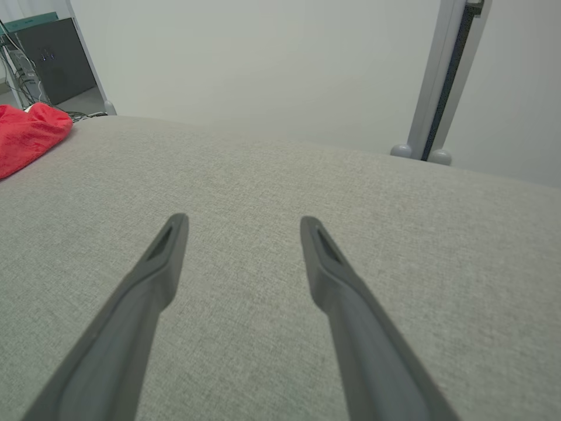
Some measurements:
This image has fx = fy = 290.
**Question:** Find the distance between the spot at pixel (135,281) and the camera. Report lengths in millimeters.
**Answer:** 71mm

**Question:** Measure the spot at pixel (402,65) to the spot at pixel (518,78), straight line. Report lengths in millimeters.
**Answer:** 172mm

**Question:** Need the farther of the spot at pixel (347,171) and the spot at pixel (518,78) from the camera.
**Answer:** the spot at pixel (518,78)

